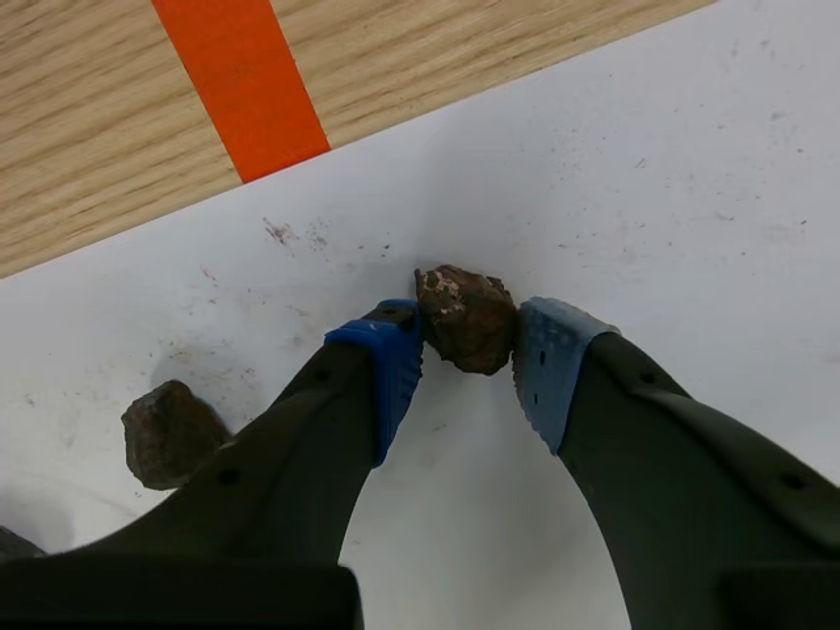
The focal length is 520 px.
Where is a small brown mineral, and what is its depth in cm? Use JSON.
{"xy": [465, 318], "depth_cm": 12.6}
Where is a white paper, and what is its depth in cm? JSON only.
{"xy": [683, 172], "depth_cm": 10.7}
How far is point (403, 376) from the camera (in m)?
0.13
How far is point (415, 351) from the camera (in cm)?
13.1
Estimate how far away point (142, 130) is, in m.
0.10
